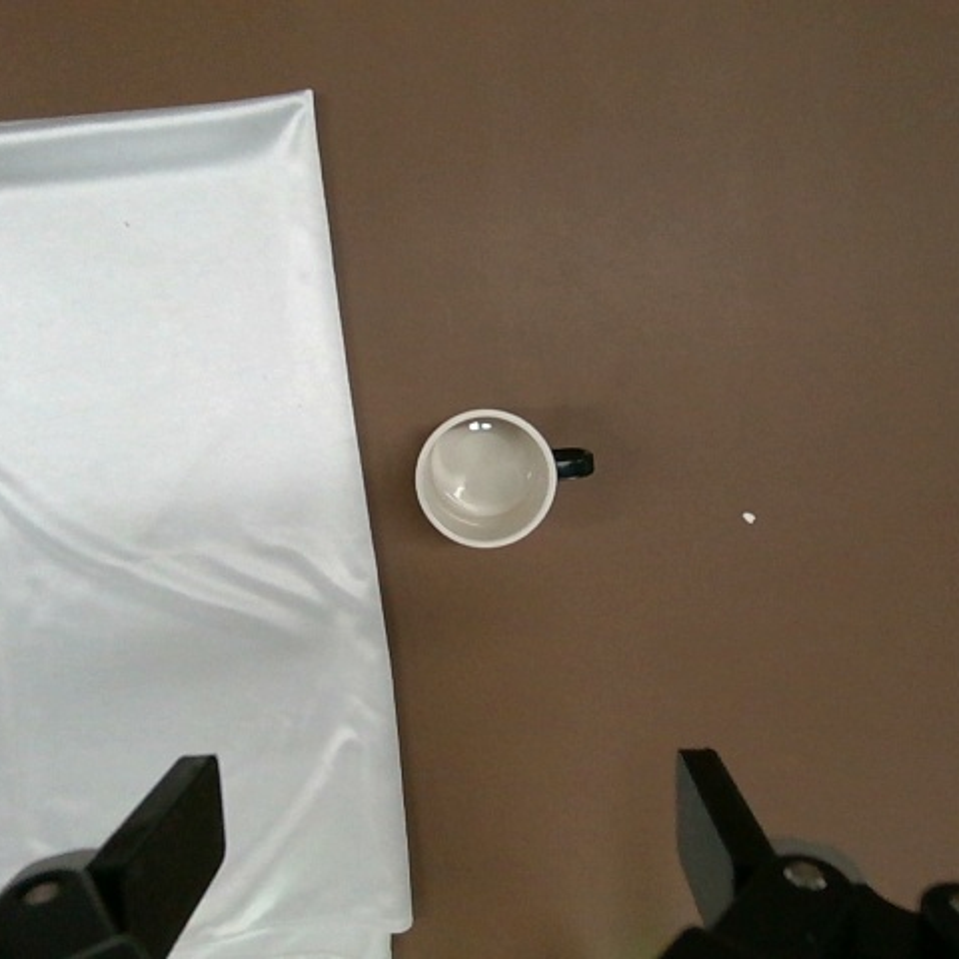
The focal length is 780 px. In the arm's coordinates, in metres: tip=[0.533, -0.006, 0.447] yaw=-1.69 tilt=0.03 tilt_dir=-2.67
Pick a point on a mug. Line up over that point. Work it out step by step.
Mug: pixel (488, 478)
Spot straight below the gripper: (474, 479)
Error right in the image ≈ 0.011 m
Error up in the image ≈ 0.000 m
Image right, in the arm's axes = (cos(yaw), sin(yaw)) = (cos(-1.69), sin(-1.69)) = (-0.119, -0.993)
Image up, in the arm's axes = (-sin(yaw), cos(yaw)) = (0.993, -0.119)
Move = error right × image right + error up × image up = 0.011 × (-0.119, -0.993) + 0.000 × (0.993, -0.119) = (-0.001, -0.011) m
Target = tip + move = (0.533, -0.006) + (-0.001, -0.011) = (0.532, -0.017) m
Distance to move = √((-0.001)² + (-0.011)²) = 0.011 m
Lined up to begin with (within 0.02 m)? 0.011 < 0.02, so yes
